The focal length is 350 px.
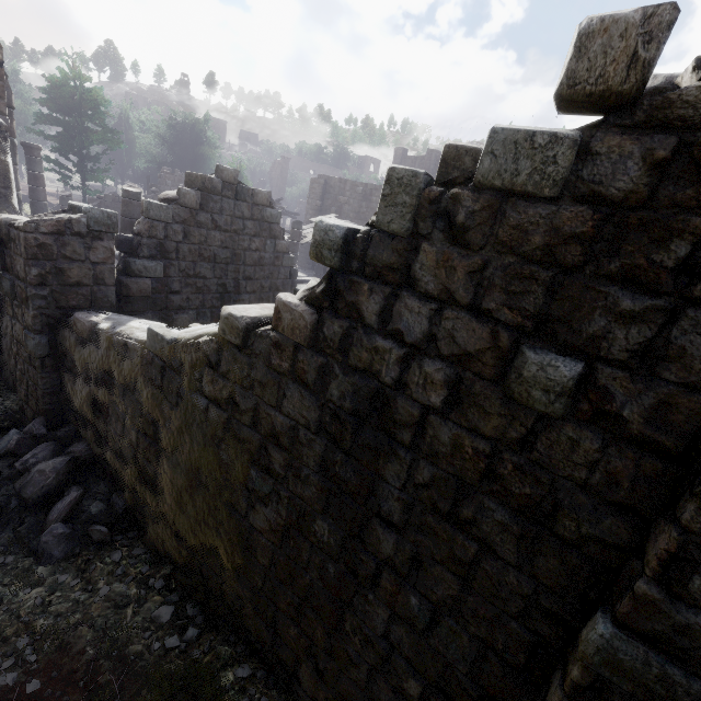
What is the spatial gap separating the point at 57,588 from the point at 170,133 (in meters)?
55.9

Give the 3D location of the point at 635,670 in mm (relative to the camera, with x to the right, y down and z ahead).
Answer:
(1600, 1796, 1965)

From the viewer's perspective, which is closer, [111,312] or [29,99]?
[111,312]

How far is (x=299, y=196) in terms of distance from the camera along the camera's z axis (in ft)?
200

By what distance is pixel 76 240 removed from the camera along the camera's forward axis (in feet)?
20.3

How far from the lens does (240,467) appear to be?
4.21m

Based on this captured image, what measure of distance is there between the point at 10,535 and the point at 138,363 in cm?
334

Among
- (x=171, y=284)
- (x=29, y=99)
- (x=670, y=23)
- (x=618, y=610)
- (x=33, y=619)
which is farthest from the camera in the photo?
(x=29, y=99)

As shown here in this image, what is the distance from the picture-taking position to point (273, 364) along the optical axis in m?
3.70

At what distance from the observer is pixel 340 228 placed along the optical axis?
2908mm

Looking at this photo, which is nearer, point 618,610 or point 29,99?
point 618,610

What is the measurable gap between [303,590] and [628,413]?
376cm

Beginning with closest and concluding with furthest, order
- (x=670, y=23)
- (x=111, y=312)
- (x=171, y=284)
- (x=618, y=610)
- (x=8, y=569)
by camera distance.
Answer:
(x=670, y=23), (x=618, y=610), (x=8, y=569), (x=111, y=312), (x=171, y=284)

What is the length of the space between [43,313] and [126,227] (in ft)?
16.1

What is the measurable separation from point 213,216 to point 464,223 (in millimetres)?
7917

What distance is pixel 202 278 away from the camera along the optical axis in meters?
9.02

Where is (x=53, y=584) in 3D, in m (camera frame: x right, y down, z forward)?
(-4.23, 3.32, 4.98)

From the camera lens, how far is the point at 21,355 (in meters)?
6.83

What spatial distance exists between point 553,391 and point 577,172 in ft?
4.22

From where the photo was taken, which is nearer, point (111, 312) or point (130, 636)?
point (130, 636)

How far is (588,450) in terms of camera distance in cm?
219

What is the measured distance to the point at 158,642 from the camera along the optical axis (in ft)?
15.2

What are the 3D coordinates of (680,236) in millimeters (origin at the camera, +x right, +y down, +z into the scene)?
(1698, -588, 1802)
